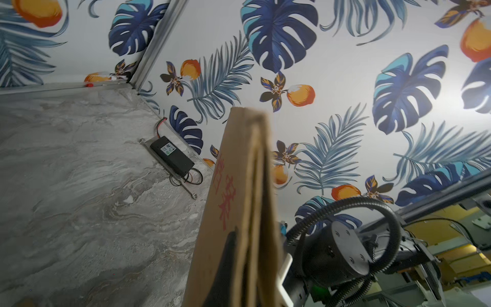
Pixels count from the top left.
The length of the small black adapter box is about 13.9 centimeters.
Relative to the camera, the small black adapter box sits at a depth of 55.4 centimeters.
